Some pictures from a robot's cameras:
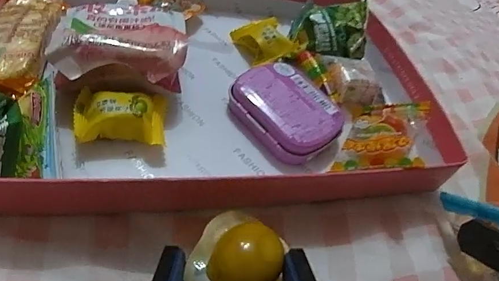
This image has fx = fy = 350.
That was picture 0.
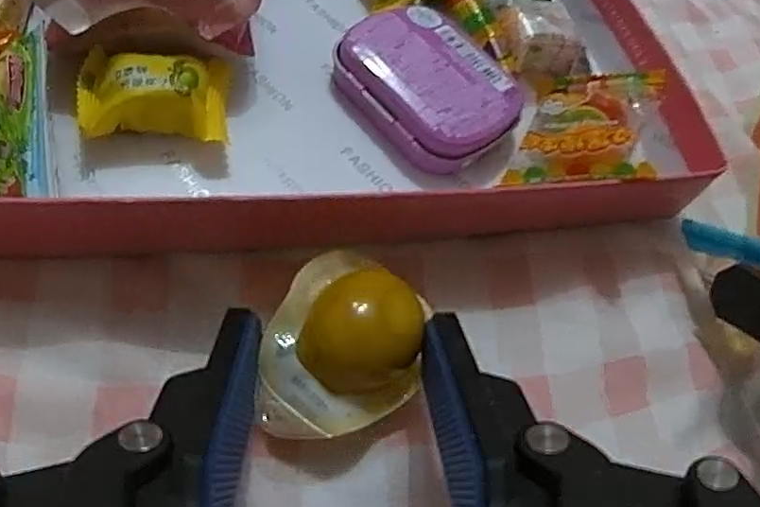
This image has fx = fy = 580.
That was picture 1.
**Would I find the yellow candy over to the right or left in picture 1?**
Left.

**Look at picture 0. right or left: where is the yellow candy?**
Left.

